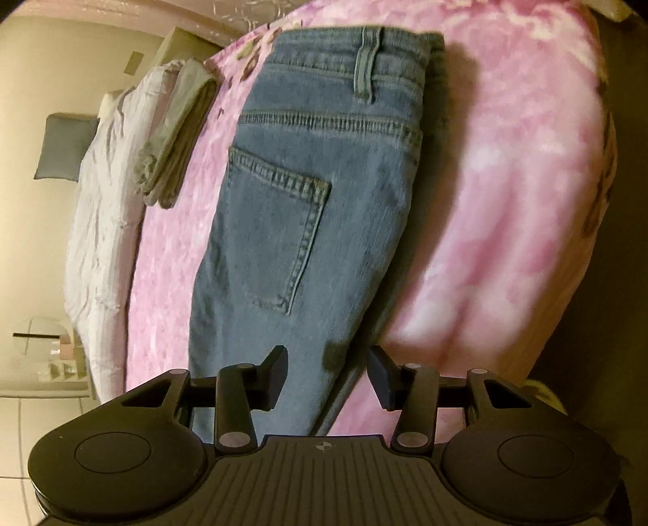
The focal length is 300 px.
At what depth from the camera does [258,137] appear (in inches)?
8.72

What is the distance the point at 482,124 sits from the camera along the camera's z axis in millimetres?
134

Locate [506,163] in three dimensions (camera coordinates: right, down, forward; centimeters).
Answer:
(9.4, -6.0, 12.6)

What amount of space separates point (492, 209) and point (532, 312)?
5.5 cm

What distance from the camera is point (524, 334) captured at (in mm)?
128

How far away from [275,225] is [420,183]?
0.114 metres

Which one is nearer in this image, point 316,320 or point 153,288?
point 316,320

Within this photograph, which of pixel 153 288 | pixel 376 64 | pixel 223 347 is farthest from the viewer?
pixel 153 288

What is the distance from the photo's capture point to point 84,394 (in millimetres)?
1759

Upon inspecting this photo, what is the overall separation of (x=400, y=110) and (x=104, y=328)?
42.81 inches

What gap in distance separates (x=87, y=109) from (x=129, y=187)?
122.7 centimetres

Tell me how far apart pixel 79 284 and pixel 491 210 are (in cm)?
167.8

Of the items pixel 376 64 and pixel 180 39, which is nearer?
pixel 376 64

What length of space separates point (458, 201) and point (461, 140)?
1.44 inches

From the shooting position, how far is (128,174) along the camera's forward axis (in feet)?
2.340

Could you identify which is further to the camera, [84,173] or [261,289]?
[84,173]

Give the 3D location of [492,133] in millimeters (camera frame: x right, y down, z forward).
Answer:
(91, -79, 130)

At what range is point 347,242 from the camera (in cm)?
17.6

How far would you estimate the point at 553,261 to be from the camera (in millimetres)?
117

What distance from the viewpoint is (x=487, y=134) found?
132 millimetres

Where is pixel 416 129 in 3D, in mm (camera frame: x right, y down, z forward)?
(48, -76, 134)

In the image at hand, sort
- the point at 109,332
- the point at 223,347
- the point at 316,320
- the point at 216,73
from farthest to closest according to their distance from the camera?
the point at 109,332 > the point at 216,73 > the point at 223,347 > the point at 316,320

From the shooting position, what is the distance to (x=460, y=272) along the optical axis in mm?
142
